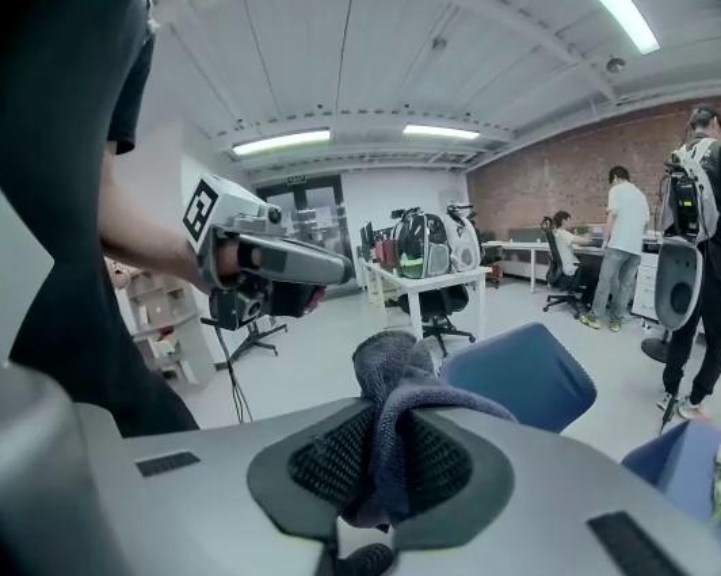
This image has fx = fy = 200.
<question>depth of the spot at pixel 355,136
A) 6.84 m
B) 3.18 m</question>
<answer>B</answer>
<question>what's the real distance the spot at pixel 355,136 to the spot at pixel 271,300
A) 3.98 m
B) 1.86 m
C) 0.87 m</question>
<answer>A</answer>
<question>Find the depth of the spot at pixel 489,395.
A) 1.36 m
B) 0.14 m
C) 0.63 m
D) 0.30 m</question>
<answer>D</answer>
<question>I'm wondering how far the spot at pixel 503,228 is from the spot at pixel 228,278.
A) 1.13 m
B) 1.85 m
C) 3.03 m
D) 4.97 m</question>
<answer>D</answer>
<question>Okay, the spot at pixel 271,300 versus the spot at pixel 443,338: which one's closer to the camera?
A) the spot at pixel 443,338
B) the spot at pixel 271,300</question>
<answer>B</answer>
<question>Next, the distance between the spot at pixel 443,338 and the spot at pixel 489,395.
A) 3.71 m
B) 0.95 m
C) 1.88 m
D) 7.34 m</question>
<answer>C</answer>
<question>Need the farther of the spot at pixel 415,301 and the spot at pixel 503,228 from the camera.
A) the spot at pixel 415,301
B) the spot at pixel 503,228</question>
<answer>B</answer>
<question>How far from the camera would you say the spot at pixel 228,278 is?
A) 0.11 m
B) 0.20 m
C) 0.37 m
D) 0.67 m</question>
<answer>B</answer>
